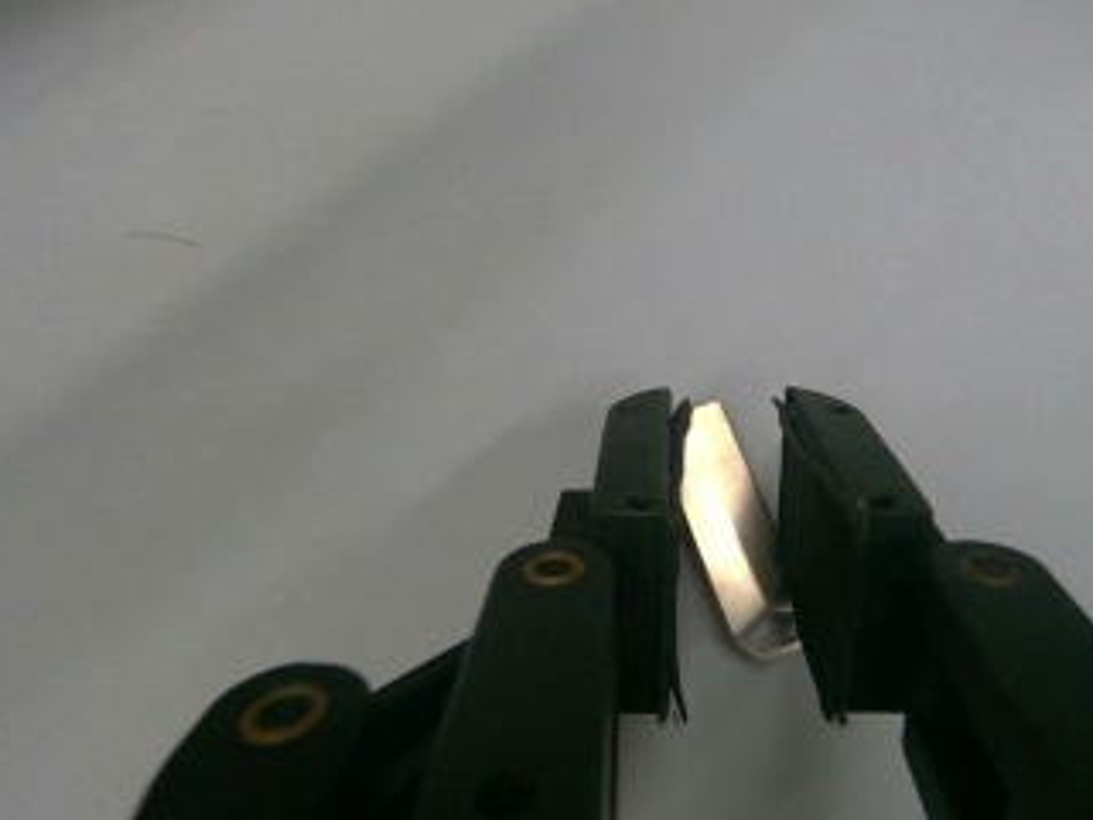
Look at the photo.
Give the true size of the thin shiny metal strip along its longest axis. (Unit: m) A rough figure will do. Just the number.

0.04

